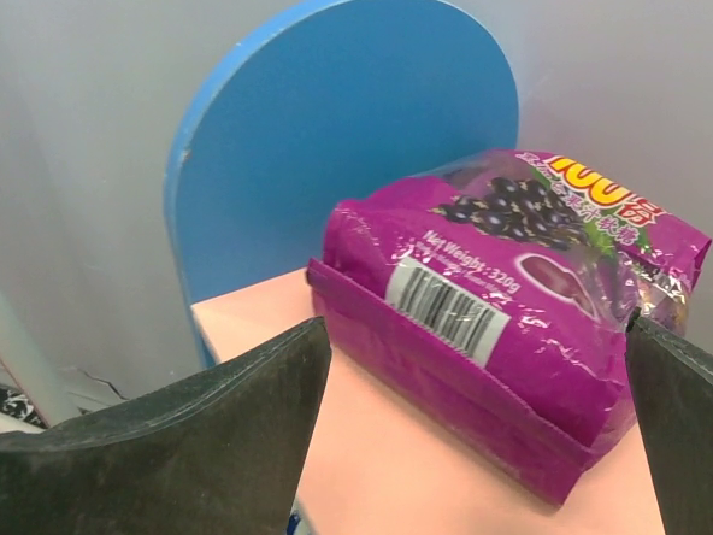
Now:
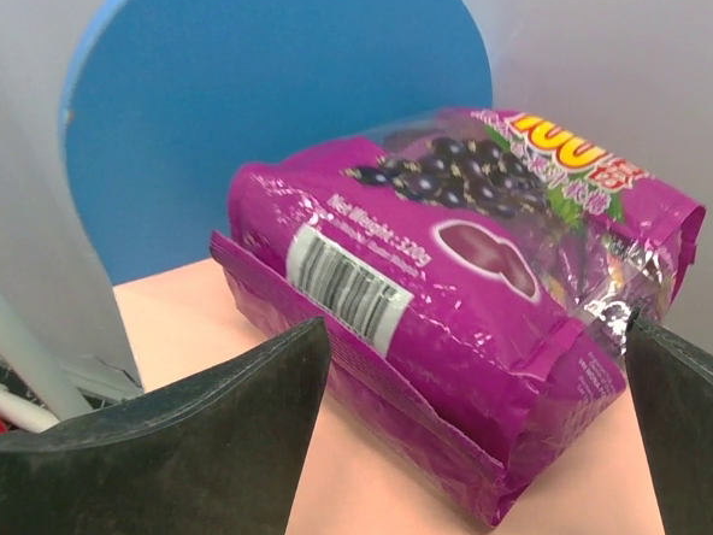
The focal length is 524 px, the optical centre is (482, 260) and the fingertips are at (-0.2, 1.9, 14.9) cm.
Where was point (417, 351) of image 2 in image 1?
[514, 363]
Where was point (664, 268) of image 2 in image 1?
[685, 291]
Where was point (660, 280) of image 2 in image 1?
[683, 301]
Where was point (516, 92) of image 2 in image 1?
[540, 133]
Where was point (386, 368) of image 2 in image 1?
[484, 376]
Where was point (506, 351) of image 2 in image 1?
[590, 361]
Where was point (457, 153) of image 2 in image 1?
[513, 192]
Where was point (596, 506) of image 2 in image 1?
[638, 489]
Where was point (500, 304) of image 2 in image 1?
[578, 323]
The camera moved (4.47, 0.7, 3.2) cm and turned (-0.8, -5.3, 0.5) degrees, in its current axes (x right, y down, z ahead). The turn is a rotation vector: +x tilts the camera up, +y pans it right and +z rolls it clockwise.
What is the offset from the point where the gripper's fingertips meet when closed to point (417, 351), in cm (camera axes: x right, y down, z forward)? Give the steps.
Match in image 1: (514, 363)
Lens distortion: small
With the camera's turn undone = (514, 363) rotated by (0.8, 5.3, -0.5) degrees = (564, 356)
Parallax in x = 564 - 417 = 147 px
Pixels from centre = 564 - 482 = 82 px
Depth = (focal length * move right - pixels from centre * move ahead) / parallax = (524 * 4.47 - 82 * 3.2) / 147 = (2342.28 - 262.4) / 147 = 2079.88 / 147 = 14.1 cm
Right of the camera = (x - centre x) * depth / focal length = (417 - 482) * 14.1 / 524 = -1.7 cm
Down from the camera = (y - centre y) * depth / focal length = (351 - 260) * 14.1 / 524 = 2.4 cm
From the fingertips = (right, down, depth) - fingertips = (-1.7, 2.4, 14.1) - (-0.2, 1.9, 14.9) = (-1.5, 0.5, -0.8) cm
If I closed now, would that point be between the fingertips? yes
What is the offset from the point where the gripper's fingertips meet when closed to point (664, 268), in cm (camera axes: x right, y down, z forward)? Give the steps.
Match in image 1: (685, 291)
Lens distortion: small
With the camera's turn undone = (685, 291) rotated by (0.8, 5.3, -0.5) degrees = (743, 283)
Parallax in x = 743 - 664 = 79 px
Pixels from centre = 743 - 482 = 261 px
Depth = (focal length * move right - pixels from centre * move ahead) / parallax = (524 * 4.47 - 261 * 3.2) / 79 = (2342.28 - 835.2) / 79 = 1507.08 / 79 = 19.1 cm
Right of the camera = (x - centre x) * depth / focal length = (664 - 482) * 19.1 / 524 = 6.6 cm
Down from the camera = (y - centre y) * depth / focal length = (268 - 260) * 19.1 / 524 = 0.3 cm
From the fingertips = (right, down, depth) - fingertips = (6.6, 0.3, 19.1) - (-0.2, 1.9, 14.9) = (6.8, -1.6, 4.2) cm
If I closed now, would that point be between the fingertips? no
